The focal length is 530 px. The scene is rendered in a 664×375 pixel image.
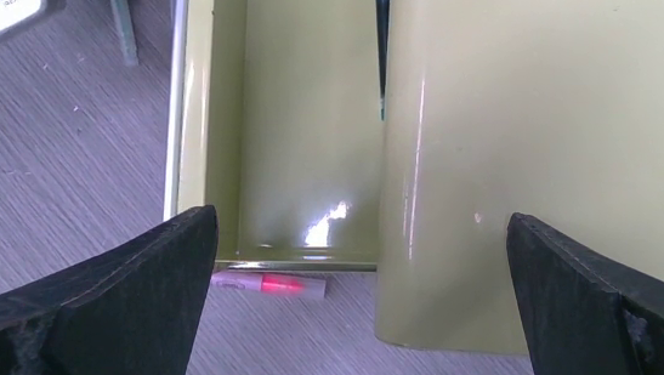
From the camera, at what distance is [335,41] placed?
0.861 ft

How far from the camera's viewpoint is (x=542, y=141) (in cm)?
15.0

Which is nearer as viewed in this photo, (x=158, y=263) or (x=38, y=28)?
(x=158, y=263)

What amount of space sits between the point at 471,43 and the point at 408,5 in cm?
2.4

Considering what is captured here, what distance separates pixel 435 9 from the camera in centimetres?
15.8

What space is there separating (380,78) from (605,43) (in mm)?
122

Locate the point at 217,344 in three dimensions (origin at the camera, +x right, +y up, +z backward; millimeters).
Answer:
(-69, -96, -333)

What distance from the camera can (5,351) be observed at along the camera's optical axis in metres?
0.069

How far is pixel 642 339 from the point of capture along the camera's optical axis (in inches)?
2.98

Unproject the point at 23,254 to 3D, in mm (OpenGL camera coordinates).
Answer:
(-191, -41, -340)

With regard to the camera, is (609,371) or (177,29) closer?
(609,371)

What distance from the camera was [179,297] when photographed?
0.422 feet

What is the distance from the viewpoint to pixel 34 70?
348 millimetres

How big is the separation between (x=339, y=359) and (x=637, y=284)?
0.854ft

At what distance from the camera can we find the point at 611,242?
14.6 cm

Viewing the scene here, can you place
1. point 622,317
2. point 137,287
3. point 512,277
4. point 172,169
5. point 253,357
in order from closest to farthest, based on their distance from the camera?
point 622,317 < point 137,287 < point 512,277 < point 172,169 < point 253,357

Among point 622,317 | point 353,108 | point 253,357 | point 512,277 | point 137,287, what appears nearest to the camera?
point 622,317

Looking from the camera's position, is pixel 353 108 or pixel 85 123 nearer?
pixel 353 108

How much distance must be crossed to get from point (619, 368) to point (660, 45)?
0.108 metres

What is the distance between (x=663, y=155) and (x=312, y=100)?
16.1cm

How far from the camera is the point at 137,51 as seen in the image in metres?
0.347

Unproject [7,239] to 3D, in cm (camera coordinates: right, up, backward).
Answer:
(-20.1, -3.2, -34.0)

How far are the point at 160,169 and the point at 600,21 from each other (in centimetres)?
27.2
